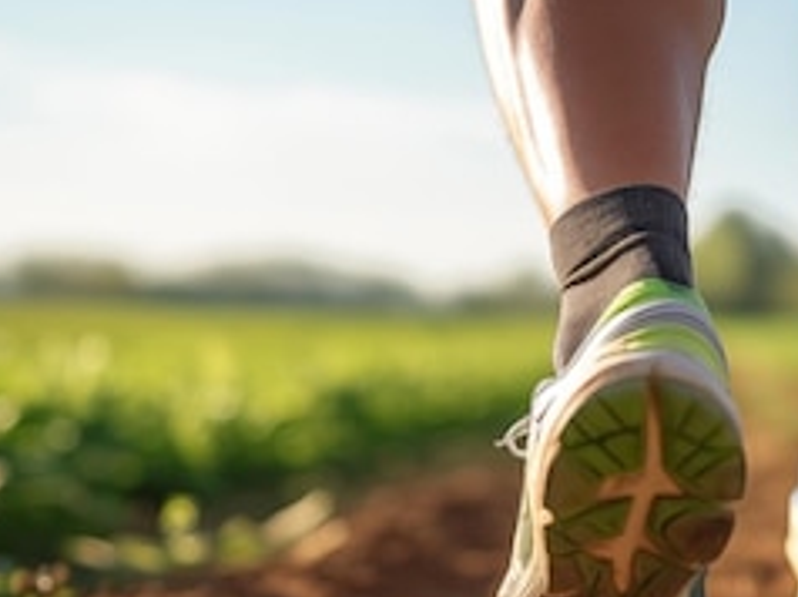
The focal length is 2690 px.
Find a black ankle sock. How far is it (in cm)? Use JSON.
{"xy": [615, 253], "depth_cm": 124.3}
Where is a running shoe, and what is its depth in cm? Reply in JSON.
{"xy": [621, 531], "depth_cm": 119.9}
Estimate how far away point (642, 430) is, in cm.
116.8
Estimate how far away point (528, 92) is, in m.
1.294
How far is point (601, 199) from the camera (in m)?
1.258
